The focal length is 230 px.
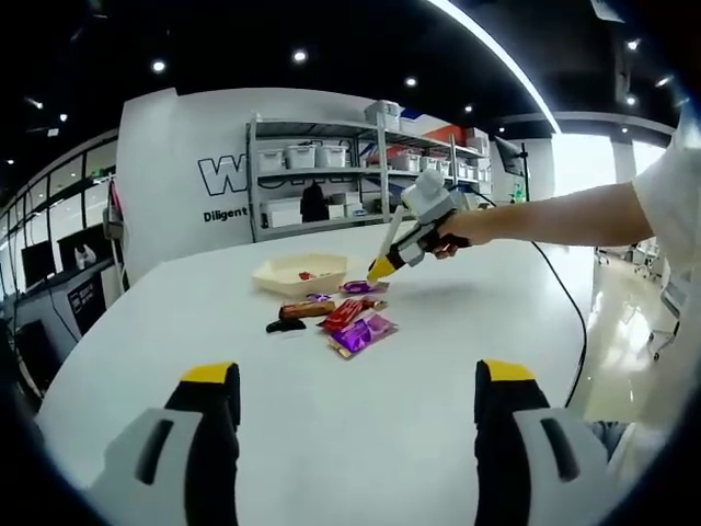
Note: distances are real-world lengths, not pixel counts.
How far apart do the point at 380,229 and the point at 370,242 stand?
0.362 m

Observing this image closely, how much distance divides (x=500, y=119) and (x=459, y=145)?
1558 millimetres

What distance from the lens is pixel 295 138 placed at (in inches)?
98.83

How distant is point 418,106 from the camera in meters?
3.318

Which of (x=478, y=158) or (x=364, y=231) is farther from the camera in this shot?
(x=478, y=158)

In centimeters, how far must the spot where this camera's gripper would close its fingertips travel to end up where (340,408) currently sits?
8.8

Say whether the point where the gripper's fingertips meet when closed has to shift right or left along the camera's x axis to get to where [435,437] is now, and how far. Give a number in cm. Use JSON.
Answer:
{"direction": "right", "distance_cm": 6.3}

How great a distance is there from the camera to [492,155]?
4352mm

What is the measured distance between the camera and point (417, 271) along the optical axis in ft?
1.678

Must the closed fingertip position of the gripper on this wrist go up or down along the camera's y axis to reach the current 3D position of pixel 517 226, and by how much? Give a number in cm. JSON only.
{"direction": "up", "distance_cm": 10.8}

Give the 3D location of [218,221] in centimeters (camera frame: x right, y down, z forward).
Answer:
(-152.3, -46.2, 223.8)

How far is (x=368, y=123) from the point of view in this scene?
2742mm

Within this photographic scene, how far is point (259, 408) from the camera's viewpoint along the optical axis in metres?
0.166

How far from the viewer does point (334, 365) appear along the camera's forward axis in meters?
0.229

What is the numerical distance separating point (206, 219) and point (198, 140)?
948 millimetres

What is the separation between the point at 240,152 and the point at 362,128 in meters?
1.492

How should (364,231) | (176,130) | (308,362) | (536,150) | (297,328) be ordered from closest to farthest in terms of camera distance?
(308,362)
(297,328)
(364,231)
(176,130)
(536,150)

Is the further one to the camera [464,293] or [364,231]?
[364,231]

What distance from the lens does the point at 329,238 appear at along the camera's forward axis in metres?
1.033

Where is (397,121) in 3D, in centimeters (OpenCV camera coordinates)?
(55.9, -188.6, 262.5)

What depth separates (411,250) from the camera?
342 mm

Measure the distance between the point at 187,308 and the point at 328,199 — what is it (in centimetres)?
256.4

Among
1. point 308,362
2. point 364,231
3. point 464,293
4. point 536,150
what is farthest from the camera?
point 536,150

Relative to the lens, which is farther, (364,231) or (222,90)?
(222,90)

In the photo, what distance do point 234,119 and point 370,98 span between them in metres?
2.041

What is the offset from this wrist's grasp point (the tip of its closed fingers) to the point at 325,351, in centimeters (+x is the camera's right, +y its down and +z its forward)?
(-3.1, 5.1, 13.0)

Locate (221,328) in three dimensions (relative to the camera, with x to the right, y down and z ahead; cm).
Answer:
(-20.2, 9.8, 30.0)
